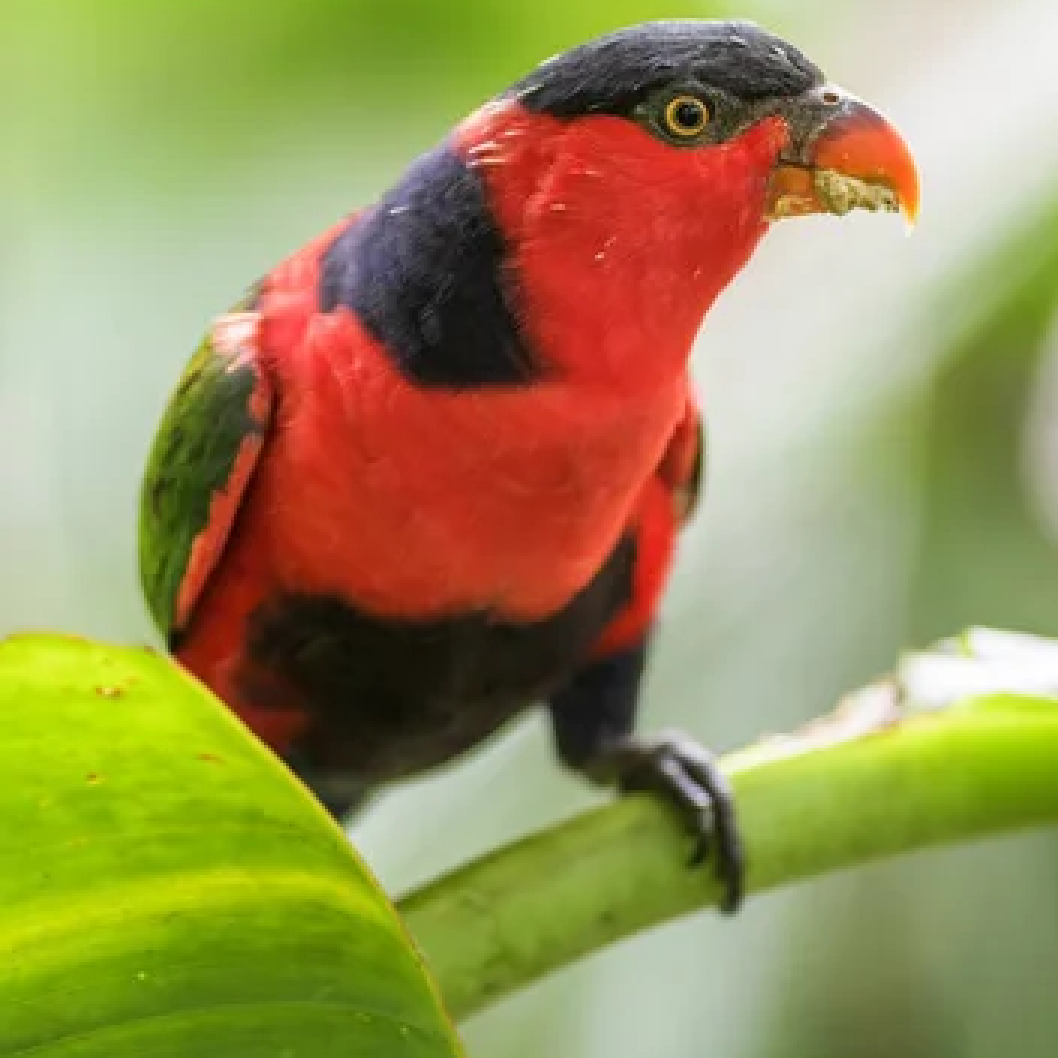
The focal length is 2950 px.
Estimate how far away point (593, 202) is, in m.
0.423
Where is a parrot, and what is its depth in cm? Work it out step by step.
Pixel: (494, 419)
Endpoints: (278, 755), (746, 22)
Size in the image = sqrt((746 - 278)^2 + (755 - 22)^2) = 870 px
True size: about 13.0 cm
Depth = focal length * true size / size in the image = 2950 * 13.0 / 870 = 44.1 cm
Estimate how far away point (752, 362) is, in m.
0.594
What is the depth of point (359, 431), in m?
0.440
